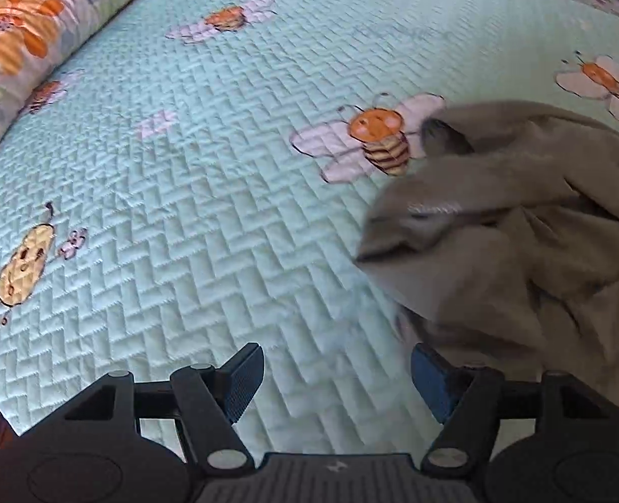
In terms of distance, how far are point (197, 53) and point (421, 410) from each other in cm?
49.3

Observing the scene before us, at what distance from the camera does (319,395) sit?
7.92 inches

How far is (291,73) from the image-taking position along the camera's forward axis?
388 mm

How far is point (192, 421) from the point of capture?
0.073 m

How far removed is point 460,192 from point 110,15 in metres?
0.753

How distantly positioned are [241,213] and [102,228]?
131 millimetres

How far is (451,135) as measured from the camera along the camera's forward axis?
0.251 metres

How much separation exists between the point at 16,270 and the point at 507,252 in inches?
16.25

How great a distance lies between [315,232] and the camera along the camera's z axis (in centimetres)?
26.4

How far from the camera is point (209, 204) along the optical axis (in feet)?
0.963

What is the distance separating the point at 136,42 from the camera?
53.0 cm

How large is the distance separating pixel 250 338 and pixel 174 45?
47.6 centimetres

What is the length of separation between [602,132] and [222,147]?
316 millimetres

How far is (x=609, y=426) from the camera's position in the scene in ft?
0.174

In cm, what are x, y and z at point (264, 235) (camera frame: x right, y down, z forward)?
(-3.2, -1.2, 26.9)

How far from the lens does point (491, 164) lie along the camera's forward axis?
8.19 inches

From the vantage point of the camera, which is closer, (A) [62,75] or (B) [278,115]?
(B) [278,115]

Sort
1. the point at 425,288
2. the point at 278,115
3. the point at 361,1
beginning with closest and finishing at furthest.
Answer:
the point at 425,288
the point at 278,115
the point at 361,1

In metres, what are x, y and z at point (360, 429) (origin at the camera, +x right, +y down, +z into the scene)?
(0.027, 0.097, 0.187)

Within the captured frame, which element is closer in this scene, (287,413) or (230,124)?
(287,413)

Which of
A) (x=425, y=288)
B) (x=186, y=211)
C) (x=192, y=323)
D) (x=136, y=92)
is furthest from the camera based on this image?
(x=136, y=92)

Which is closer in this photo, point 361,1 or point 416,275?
point 416,275

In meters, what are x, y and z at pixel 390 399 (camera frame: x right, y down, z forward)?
(0.044, 0.082, 0.194)
